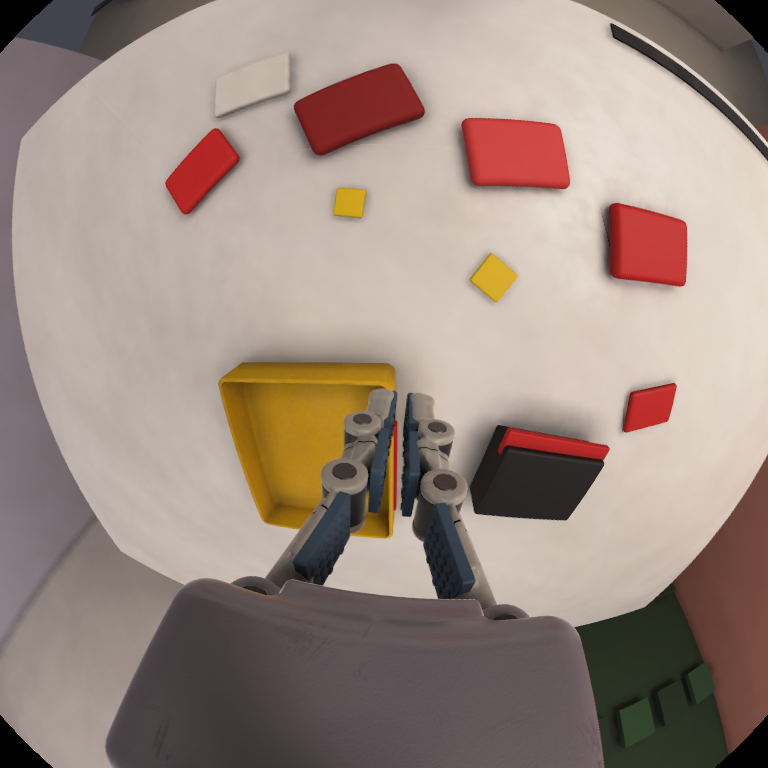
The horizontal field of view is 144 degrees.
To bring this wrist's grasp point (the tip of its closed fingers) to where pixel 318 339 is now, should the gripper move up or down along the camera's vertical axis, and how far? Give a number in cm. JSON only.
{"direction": "up", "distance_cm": 6.6}

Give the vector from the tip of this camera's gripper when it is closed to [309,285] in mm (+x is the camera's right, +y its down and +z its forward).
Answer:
(-80, -117, 145)

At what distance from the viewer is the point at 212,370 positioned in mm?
333

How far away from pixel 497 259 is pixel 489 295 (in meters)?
0.04

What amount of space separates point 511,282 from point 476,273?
0.04 metres

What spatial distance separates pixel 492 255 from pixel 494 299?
42 millimetres

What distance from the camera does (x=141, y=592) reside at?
769 millimetres

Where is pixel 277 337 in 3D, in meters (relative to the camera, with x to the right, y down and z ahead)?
(-0.113, -0.049, 0.309)

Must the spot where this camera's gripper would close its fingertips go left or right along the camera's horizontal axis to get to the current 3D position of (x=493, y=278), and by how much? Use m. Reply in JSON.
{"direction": "right", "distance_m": 0.095}

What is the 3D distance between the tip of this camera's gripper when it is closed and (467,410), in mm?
204

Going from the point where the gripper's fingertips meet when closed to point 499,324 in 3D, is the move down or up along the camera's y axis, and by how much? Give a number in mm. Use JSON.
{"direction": "up", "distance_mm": 79}

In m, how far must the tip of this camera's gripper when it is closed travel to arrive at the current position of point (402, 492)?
0.04

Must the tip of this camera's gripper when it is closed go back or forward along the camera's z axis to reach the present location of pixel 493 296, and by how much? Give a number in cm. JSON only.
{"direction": "forward", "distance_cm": 12.9}

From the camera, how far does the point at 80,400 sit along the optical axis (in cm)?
39.5

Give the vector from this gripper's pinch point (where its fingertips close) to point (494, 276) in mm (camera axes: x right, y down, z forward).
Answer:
(96, -120, 121)

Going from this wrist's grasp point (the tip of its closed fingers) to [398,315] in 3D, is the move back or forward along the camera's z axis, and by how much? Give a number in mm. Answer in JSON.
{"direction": "forward", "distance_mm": 150}

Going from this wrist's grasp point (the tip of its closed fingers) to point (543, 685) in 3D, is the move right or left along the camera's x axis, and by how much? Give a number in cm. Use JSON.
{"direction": "right", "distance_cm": 1.8}

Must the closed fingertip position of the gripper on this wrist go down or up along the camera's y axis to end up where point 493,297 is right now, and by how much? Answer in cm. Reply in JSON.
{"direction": "up", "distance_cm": 10.2}

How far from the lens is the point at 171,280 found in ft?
0.95

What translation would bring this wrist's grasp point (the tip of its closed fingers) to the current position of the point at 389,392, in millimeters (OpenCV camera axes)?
(-4, -17, 6)
